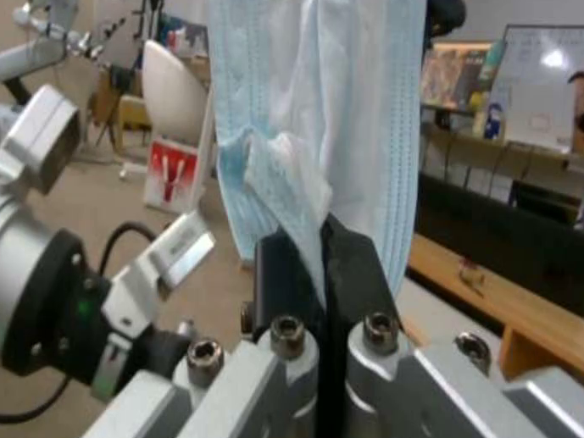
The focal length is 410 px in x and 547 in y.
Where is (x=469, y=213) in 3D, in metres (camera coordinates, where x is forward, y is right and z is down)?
(1.375, 0.578, -0.012)

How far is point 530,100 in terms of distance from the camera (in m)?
2.22

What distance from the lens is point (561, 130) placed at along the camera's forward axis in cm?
209.1

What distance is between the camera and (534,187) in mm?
2452

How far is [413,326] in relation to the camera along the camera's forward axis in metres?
1.16

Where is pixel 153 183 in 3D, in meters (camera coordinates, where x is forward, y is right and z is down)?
(2.433, -0.826, -0.161)

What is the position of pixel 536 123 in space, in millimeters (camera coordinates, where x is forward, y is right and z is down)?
(2199, 1258, -371)

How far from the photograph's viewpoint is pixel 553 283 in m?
1.12

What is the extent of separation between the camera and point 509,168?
8.033ft

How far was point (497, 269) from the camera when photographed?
4.140ft

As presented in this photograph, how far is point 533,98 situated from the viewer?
220.5cm

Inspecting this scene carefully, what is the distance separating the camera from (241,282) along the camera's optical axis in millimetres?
1901
